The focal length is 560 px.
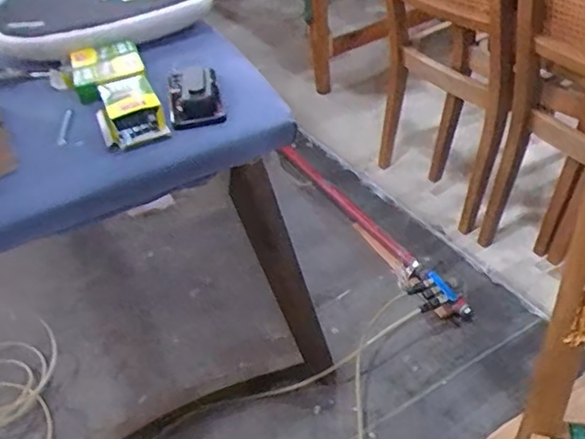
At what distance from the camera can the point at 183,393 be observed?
1.34 meters

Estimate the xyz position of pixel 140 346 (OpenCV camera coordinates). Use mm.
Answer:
(-425, 353, 1553)

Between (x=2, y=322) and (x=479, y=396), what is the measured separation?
4.249 ft

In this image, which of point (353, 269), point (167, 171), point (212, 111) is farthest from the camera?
point (353, 269)

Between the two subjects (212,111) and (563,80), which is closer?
(212,111)

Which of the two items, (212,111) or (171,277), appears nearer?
(212,111)

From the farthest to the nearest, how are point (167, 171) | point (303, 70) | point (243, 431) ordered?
1. point (303, 70)
2. point (243, 431)
3. point (167, 171)

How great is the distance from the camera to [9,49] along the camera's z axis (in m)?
1.07

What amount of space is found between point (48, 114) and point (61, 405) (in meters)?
0.80

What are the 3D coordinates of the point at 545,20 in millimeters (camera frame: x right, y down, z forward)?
(521, -410, 1146)

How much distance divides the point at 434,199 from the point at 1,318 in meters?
1.37

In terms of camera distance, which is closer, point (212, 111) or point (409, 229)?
point (212, 111)

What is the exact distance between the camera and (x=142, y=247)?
1868 mm

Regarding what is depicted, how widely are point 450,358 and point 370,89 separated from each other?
136.9cm

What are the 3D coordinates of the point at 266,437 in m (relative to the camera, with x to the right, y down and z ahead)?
(-0.059, 0.486, 1.244)

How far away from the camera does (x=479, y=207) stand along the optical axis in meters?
1.61

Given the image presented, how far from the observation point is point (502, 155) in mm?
1473

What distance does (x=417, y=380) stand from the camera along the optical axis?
1311 mm

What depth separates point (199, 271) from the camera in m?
1.73

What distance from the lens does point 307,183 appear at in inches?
73.02

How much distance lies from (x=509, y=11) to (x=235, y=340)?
40.69 inches

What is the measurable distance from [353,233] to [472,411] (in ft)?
2.17

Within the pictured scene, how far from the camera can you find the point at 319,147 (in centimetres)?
220.4
